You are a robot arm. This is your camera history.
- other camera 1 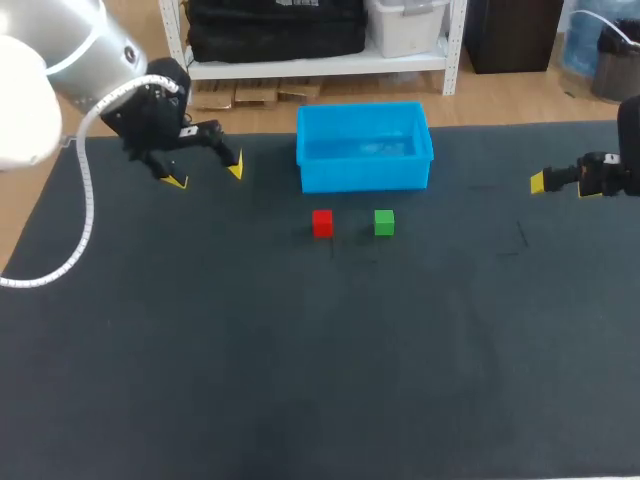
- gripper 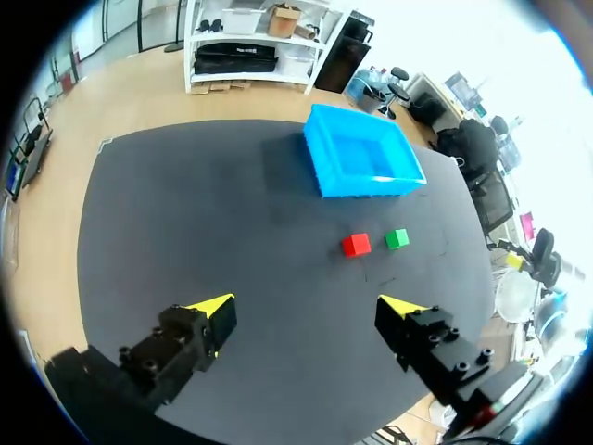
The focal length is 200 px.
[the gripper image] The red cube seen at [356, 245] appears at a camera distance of 285 mm.
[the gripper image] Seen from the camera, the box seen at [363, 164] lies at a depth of 385 mm.
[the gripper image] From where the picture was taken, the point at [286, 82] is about 1520 mm away.
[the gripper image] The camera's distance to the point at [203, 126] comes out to 296 mm.
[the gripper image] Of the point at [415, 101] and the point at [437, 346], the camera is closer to the point at [437, 346].
